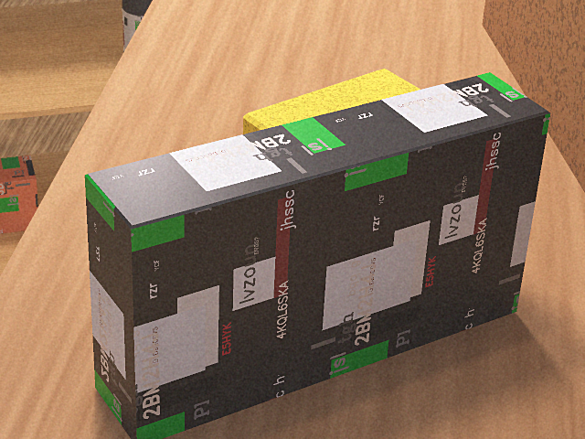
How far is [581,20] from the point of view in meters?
0.615

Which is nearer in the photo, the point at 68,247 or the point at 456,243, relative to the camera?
the point at 456,243

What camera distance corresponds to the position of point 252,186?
436 mm

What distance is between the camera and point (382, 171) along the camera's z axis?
45.8 cm

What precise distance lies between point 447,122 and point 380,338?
0.286ft

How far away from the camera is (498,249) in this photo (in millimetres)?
513

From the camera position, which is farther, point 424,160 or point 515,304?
point 515,304

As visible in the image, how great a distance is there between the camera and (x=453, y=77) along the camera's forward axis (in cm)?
71.5

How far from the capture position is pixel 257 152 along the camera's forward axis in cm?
45.4

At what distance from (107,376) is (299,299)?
7.4cm

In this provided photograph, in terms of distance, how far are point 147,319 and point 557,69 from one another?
11.78 inches

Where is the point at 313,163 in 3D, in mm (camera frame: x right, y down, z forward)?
(7, -19, 450)

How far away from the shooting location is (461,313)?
52.1 centimetres

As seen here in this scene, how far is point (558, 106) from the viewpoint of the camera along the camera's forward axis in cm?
65.2

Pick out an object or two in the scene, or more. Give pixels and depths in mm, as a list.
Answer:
- box (307, 250): 458 mm

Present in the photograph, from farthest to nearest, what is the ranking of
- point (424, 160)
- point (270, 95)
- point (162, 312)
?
point (270, 95)
point (424, 160)
point (162, 312)

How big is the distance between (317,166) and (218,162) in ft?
0.111

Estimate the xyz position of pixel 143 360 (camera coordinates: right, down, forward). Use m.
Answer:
(-0.050, 0.047, 0.444)
